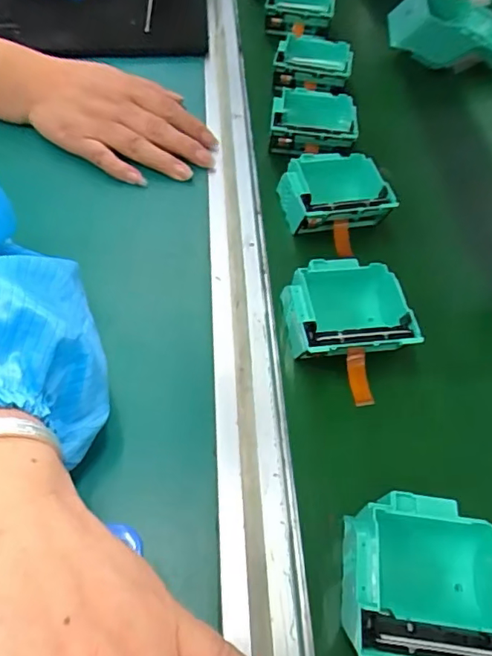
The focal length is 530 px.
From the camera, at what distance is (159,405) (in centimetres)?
59.2

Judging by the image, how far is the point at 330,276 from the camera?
0.367 m

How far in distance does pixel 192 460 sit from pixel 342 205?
1.114ft

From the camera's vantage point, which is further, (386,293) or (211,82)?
(211,82)

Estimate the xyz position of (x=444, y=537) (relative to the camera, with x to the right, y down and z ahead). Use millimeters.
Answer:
(101, 106, 269)

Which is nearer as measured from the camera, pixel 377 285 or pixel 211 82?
pixel 377 285

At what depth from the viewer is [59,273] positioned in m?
0.292

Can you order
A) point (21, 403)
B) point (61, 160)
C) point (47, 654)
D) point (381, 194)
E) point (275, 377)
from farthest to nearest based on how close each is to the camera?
point (61, 160) > point (381, 194) > point (275, 377) > point (21, 403) > point (47, 654)

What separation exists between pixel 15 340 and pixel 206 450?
38.1 cm

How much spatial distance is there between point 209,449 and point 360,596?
14.32 inches

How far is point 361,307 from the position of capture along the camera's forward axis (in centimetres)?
37.0

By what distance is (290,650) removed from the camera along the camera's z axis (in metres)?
0.256

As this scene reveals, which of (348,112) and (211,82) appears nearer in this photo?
(348,112)

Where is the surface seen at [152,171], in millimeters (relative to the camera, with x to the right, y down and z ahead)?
(-77, -130, 445)

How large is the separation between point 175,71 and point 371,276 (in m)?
0.339

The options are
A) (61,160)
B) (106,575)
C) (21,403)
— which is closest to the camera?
(106,575)

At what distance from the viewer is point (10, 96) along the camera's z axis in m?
0.461

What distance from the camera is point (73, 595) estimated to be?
18.6 centimetres

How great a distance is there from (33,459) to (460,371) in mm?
265

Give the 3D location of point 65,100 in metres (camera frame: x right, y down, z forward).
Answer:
(-0.152, -0.191, 0.451)

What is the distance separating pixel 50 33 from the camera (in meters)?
0.671

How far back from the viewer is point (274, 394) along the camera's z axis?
0.338 meters

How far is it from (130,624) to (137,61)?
0.526 m
